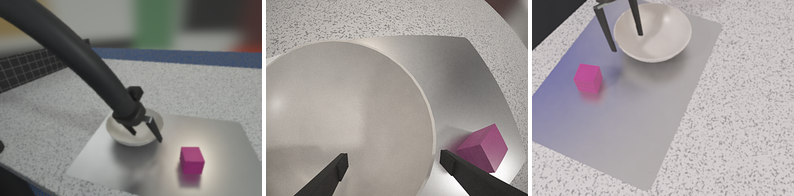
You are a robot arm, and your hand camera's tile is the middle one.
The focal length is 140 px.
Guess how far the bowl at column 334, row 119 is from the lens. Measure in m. I'd say 0.142 m.
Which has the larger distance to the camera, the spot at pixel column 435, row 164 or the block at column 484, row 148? The spot at pixel column 435, row 164, by depth.
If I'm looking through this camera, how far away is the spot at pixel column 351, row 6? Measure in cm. The depth is 25.1 cm.
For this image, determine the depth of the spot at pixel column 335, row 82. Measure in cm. It's 15.2 cm away.
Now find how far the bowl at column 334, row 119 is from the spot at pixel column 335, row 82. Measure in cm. roughly 4.3 cm
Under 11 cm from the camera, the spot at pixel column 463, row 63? No
